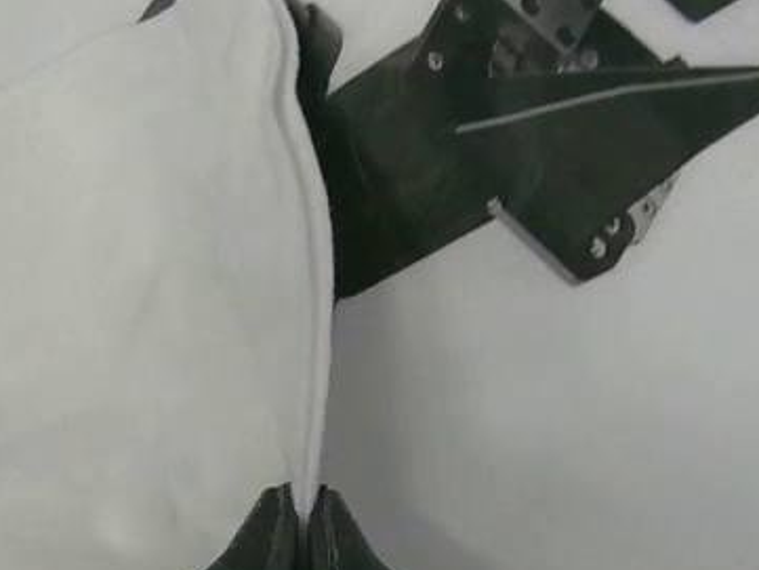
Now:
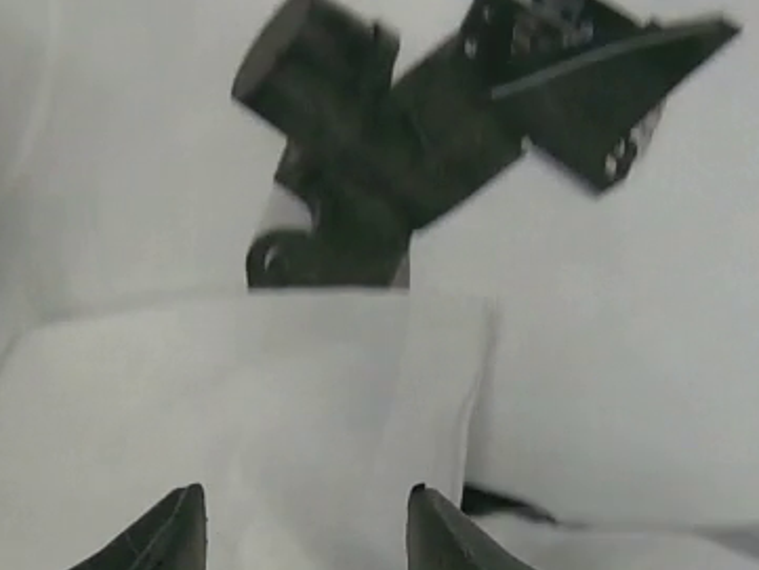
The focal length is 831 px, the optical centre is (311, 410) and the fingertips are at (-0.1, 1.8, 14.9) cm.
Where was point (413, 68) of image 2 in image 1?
[357, 76]
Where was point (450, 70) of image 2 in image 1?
[407, 86]
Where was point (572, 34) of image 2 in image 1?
[570, 63]
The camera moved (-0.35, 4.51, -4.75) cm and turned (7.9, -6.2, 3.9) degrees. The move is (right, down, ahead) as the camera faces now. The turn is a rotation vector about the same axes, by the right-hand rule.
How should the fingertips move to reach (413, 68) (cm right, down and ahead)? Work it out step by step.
Match in image 1: (357, 76)
Lens distortion: small
Without the rotation = (357, 76) rotated by (-7.9, 6.2, -3.9) degrees = (426, 195)
Parallax in y = 195 - 68 = 127 px
Pixels from centre = 195 - 410 = -215 px
Depth = (focal length * move down - pixels from centre * move ahead) / parallax = (831 * 4.51 - (-215) * (-4.75)) / 127 = (3747.81 - 1021.25) / 127 = 2726.56 / 127 = 21.5 cm
Right of the camera = (x - centre x) * depth / focal length = (413 - 311) * 21.5 / 831 = 2.6 cm
Down from the camera = (y - centre y) * depth / focal length = (68 - 410) * 21.5 / 831 = -8.8 cm
From the fingertips = (right, down, depth) - fingertips = (2.6, -8.8, 21.5) - (-0.1, 1.8, 14.9) = (2.7, -10.6, 6.6) cm
Between the fingers? no
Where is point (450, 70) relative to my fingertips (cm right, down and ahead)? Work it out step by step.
Match in image 1: (407, 86)
Lens distortion: small
Without the rotation = (407, 86) rotated by (-7.9, 6.2, -3.9) degrees = (475, 199)
Parallax in y = 199 - 70 = 129 px
Pixels from centre = 199 - 410 = -211 px
Depth = (focal length * move down - pixels from centre * move ahead) / parallax = (831 * 4.51 - (-211) * (-4.75)) / 129 = (3747.81 - 1002.25) / 129 = 2745.56 / 129 = 21.3 cm
Right of the camera = (x - centre x) * depth / focal length = (450 - 311) * 21.3 / 831 = 3.6 cm
Down from the camera = (y - centre y) * depth / focal length = (70 - 410) * 21.3 / 831 = -8.7 cm
From the fingertips = (right, down, depth) - fingertips = (3.6, -8.7, 21.3) - (-0.1, 1.8, 14.9) = (3.7, -10.5, 6.4) cm
Between the fingers? no
